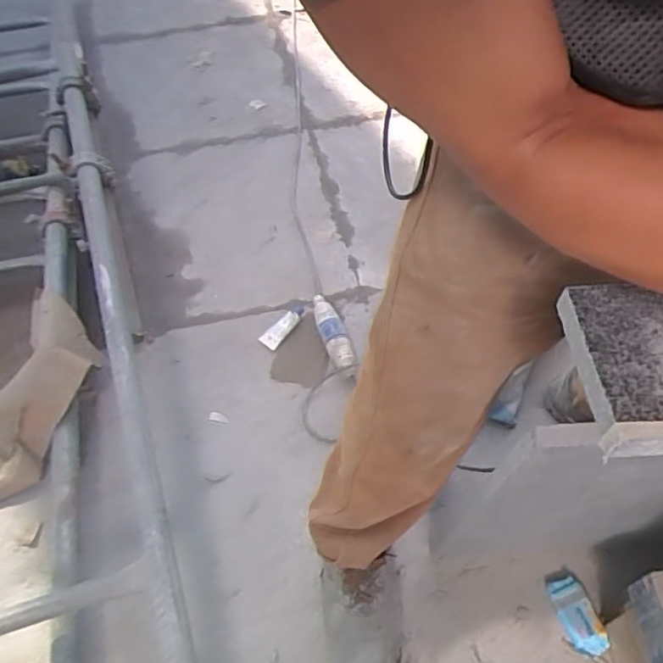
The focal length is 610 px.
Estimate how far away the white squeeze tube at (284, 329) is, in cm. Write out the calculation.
Endpoints: (264, 346), (304, 307)
Real span ≈ 11.7 cm
Apparent span = √((304 - 264)² + (346 - 307)²) = 56 px
Depth = focal length · real span / apparent span = 610 · 11.7 / 56 = 127.4 cm
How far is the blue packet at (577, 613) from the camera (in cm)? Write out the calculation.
Endpoints: (555, 572), (596, 657)
Real span ≈ 14.6 cm
Apparent span = √((596 - 555)² + (657 - 572)²) = 94 px
Depth = focal length · real span / apparent span = 610 · 14.6 / 94 = 94.7 cm
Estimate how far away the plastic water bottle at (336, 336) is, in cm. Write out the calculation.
Endpoints: (317, 294), (348, 369)
Real span ≈ 16.5 cm
Apparent span = √((348 - 317)² + (369 - 294)²) = 81 px
Depth = focal length · real span / apparent span = 610 · 16.5 / 81 = 124.3 cm
